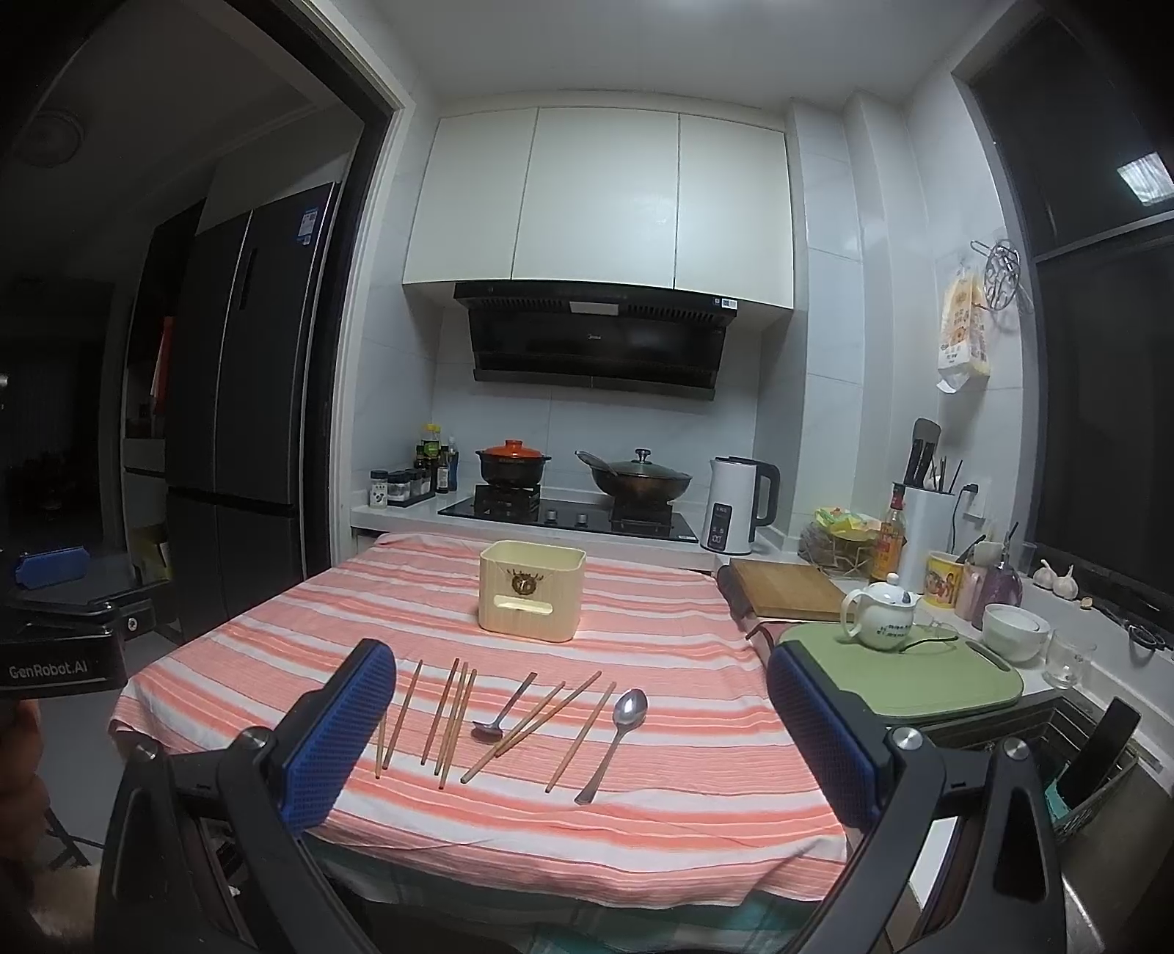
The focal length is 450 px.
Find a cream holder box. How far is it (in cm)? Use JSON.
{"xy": [533, 591], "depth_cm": 70.4}
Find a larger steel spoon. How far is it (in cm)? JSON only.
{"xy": [624, 723], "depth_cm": 49.9}
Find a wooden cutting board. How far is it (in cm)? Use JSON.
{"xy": [786, 588], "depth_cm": 81.7}
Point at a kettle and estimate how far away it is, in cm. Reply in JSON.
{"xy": [734, 514], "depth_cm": 111.0}
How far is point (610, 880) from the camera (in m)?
0.27
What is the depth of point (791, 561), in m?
1.11
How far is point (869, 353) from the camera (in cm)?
104.4
